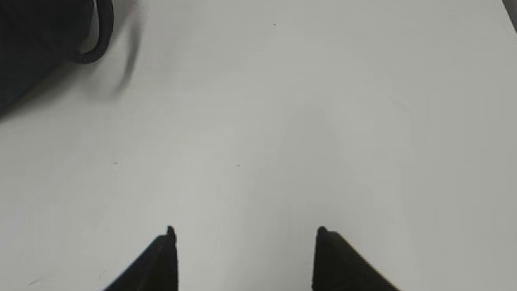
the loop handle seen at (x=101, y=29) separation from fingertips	349 mm
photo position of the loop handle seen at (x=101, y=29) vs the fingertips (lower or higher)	higher
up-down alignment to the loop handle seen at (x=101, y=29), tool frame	30 mm up
